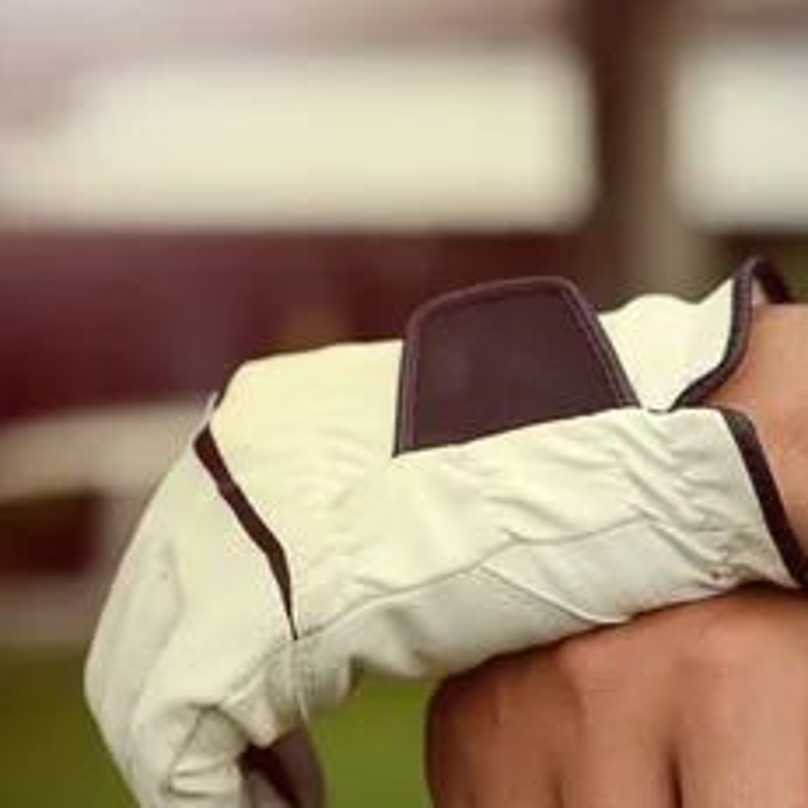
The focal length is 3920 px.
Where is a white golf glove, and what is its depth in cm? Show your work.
Position in the image: (404, 568)
Edge pixels: (110, 743), (781, 295)
Size in pixels = sqrt((781 - 110)^2 + (743 - 295)^2) = 807 px
Real size: about 17.0 cm
Distance = focal length * real size / size in pixels = 3920 * 17.0 / 807 = 82.6 cm
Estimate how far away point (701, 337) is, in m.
0.84
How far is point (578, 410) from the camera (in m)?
0.83
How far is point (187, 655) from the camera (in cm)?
82.8
